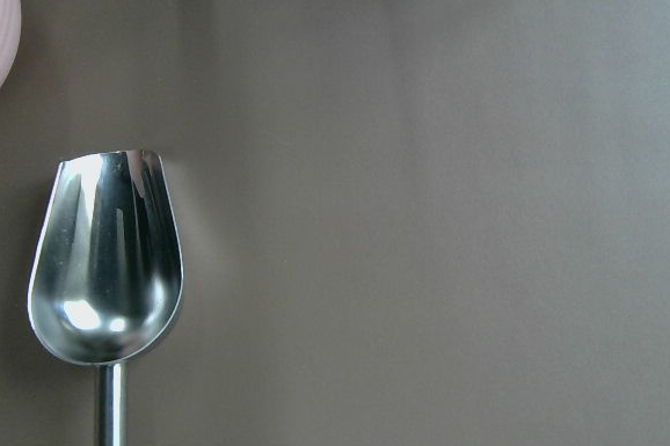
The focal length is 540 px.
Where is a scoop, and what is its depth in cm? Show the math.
Position in the image: (106, 258)
Edge pixels: (27, 303), (160, 336)
Size in pixels = sqrt((160 - 27)^2 + (336 - 303)^2) = 137 px
Physical size: about 8.6 cm
Depth = focal length * physical size / size in pixels = 540 * 8.6 / 137 = 33.9 cm
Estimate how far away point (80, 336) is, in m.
0.342
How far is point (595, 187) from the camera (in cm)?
38.1
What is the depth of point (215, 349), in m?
0.372
